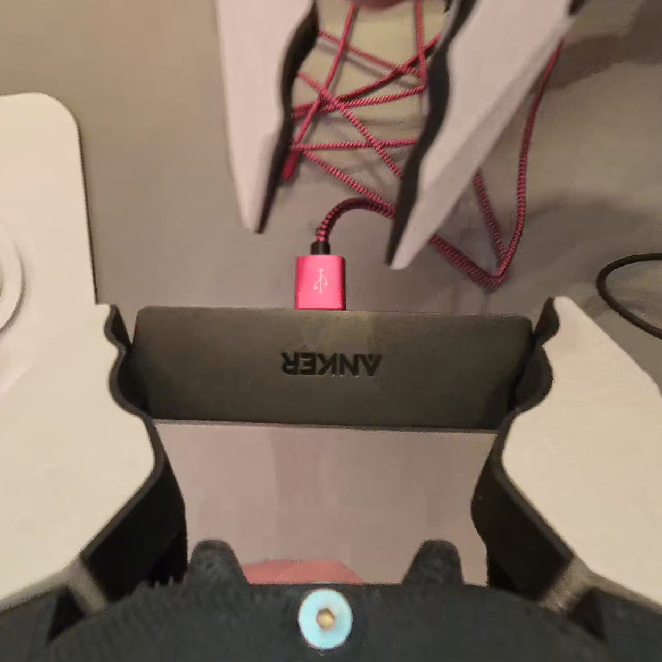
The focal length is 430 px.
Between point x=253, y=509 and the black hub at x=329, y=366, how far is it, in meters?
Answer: 0.195
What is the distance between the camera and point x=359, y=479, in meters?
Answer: 0.270
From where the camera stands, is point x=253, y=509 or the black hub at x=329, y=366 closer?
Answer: black hub at x=329, y=366
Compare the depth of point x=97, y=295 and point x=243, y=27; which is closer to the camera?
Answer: point x=243, y=27
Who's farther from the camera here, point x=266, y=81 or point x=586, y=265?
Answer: point x=586, y=265
